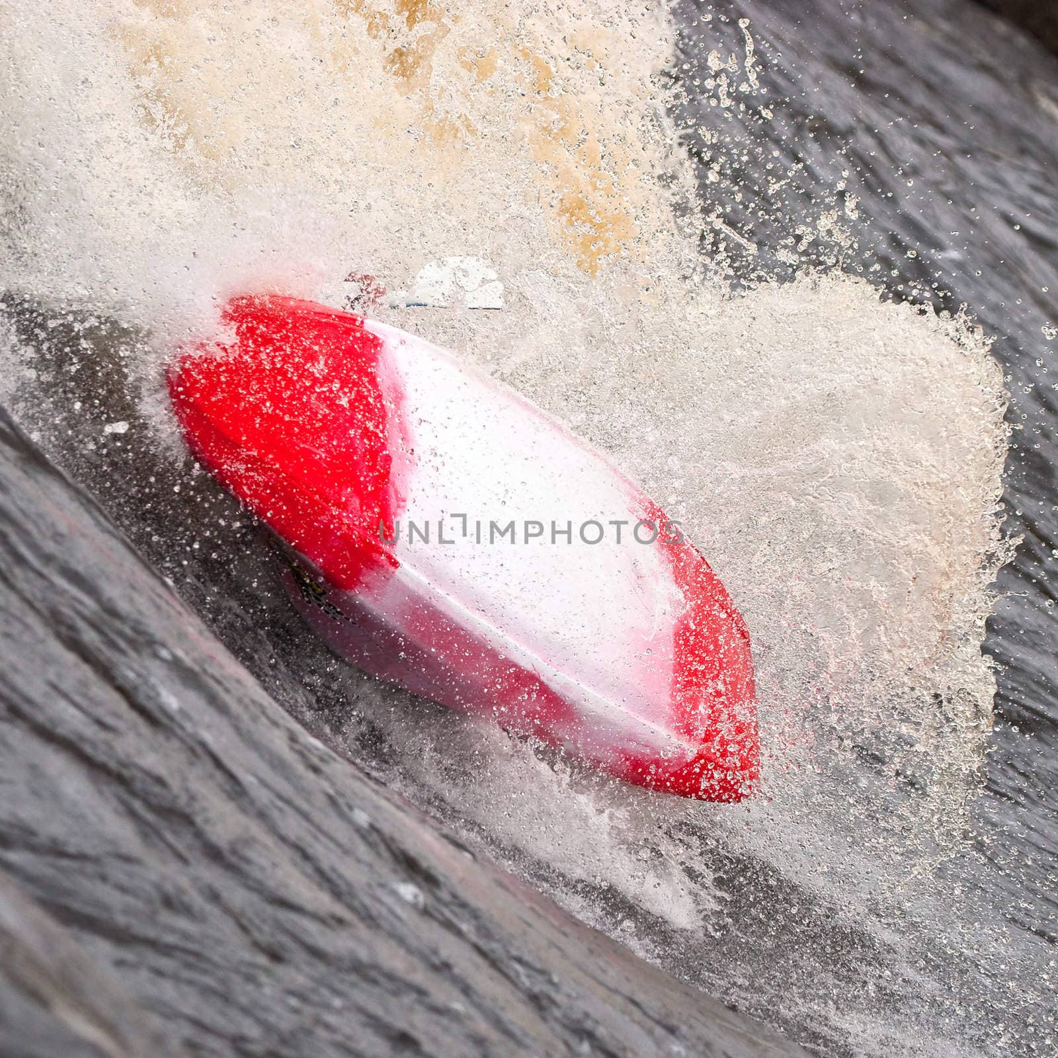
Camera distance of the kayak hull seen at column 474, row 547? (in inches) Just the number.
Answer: 120.8
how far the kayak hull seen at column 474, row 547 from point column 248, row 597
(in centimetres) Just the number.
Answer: 64.6
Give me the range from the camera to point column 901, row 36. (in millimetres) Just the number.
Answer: 4011
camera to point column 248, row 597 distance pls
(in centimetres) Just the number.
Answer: 325.8
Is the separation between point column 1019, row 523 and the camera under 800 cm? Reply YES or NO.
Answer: YES
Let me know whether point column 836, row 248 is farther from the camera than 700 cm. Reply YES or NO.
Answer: NO
